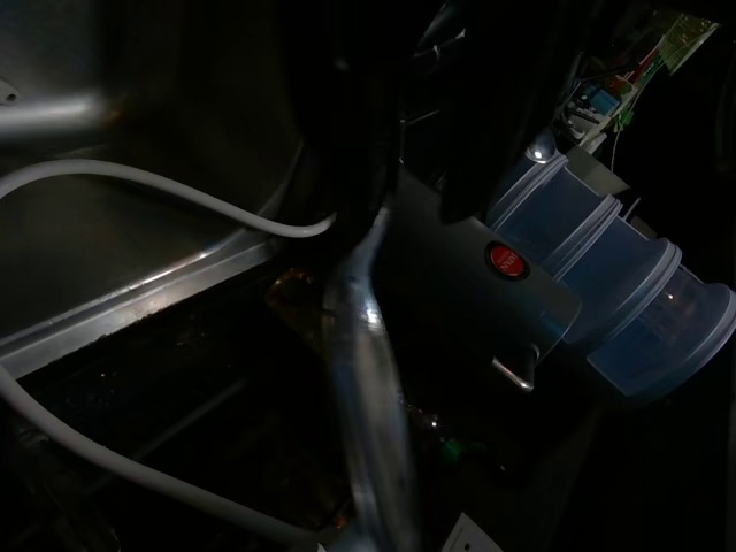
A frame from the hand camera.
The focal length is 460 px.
<question>the depth at the surface at (123, 476)? Roughly is fine.</question>
<answer>Maybe 29 centimeters.</answer>
<question>So how far away from us is the surface at (223, 138) in this picture? Roughly is fine.</question>
<answer>Depth: 42 centimeters.</answer>
<question>Give an estimate of the distance between the surface at (614, 283) and the surface at (86, 328). Roughly is fine.</question>
<answer>About 61 centimeters apart.</answer>
<question>So how far away from us is the surface at (86, 328) in this picture? Roughly is fine.</question>
<answer>It's roughly 34 centimeters from the lens.</answer>
<question>camera to the surface at (537, 255) distance pls
Roughly is fine.</question>
<answer>It's about 63 centimeters away.</answer>
<question>How far is the surface at (202, 346) from me, looking through this camera? Roughly is fine.</question>
<answer>Depth: 46 centimeters.</answer>
<question>Give me the depth of the surface at (286, 314). Roughly is fine.</question>
<answer>The camera is 49 centimeters from the surface at (286, 314).</answer>
<question>Camera distance of the surface at (614, 283)? Roughly is fine.</question>
<answer>Close to 61 centimeters.</answer>
